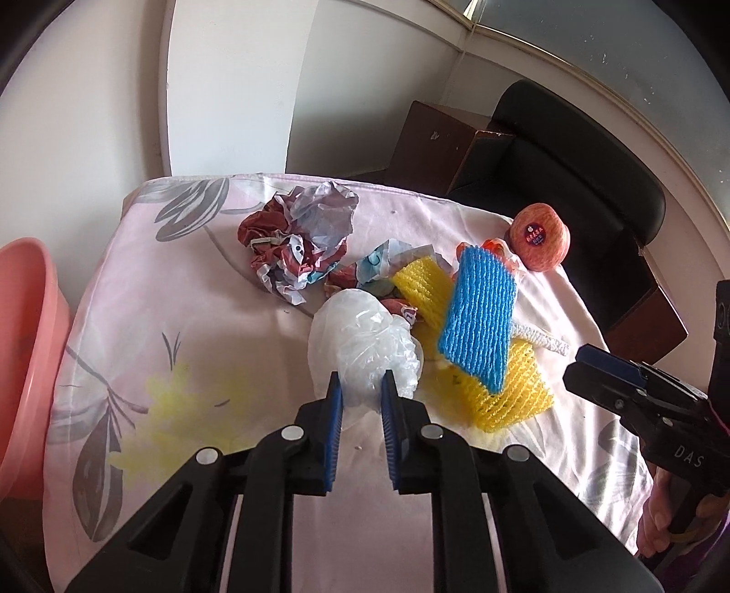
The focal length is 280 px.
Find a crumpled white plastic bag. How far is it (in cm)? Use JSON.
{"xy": [360, 337], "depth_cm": 11.7}
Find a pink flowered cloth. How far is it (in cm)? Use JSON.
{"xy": [182, 297], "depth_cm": 16.0}
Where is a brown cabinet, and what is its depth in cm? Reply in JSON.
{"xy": [437, 136], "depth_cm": 55.3}
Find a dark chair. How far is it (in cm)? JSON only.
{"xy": [580, 151], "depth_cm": 66.1}
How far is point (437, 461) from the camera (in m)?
0.068
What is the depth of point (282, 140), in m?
0.520
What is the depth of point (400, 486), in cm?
6.6
